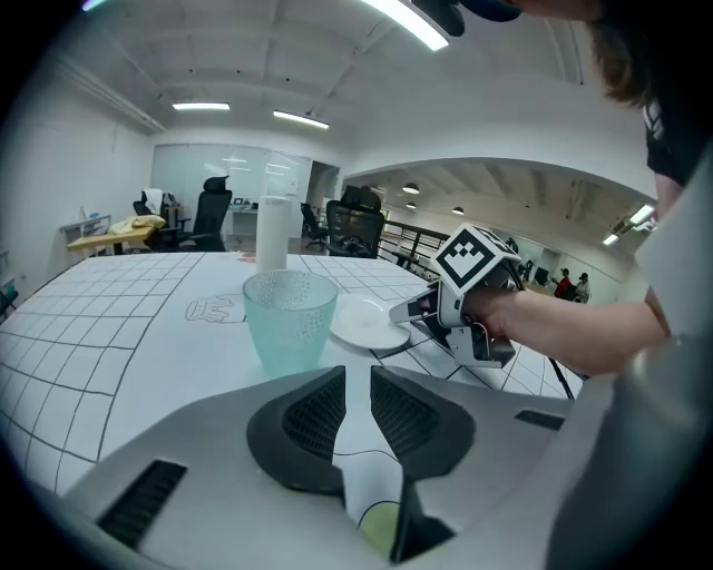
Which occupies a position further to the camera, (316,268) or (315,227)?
(315,227)

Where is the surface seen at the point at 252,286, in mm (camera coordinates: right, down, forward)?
(-88, 3, 128)

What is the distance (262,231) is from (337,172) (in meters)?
5.610

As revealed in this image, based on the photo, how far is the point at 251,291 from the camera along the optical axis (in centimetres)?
12.6

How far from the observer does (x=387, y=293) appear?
1.379 ft

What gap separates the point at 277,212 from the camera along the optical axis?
0.891 ft

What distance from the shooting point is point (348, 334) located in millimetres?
241

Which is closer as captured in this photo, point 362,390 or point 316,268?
point 362,390

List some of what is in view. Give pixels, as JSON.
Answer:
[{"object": "teal glass", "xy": [291, 320]}]

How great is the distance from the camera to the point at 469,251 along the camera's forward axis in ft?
0.539

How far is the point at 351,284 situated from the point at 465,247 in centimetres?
29.5

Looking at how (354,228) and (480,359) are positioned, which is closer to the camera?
(480,359)

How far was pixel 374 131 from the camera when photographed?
3.401 metres

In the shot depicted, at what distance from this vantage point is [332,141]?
13.238 ft

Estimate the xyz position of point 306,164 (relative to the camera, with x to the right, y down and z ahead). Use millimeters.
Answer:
(-1430, -3396, 4102)

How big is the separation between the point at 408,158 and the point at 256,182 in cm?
375.8

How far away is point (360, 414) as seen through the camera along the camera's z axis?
135mm

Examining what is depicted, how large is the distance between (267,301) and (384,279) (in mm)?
405
